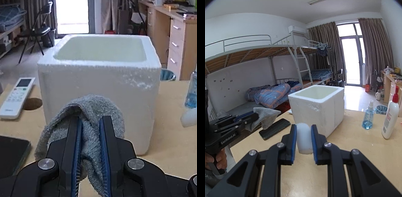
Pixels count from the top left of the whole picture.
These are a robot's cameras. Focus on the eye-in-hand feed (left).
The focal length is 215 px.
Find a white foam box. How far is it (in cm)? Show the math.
Pixel: (99, 82)
Endpoints: (39, 81), (157, 97)
Size in the image = √((157 − 39)² + (97 − 81)²) = 119 px
True size ≈ 17.1 cm
Distance = focal length × true size / size in the image = 215 × 17.1 / 119 = 30.9 cm
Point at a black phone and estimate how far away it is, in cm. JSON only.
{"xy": [5, 155], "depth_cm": 32.1}
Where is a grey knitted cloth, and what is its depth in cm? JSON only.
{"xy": [92, 107], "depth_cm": 13.2}
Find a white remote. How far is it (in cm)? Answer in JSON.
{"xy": [17, 98], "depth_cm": 48.7}
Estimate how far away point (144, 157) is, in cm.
33.2
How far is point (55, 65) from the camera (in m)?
0.29
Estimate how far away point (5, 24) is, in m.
2.86
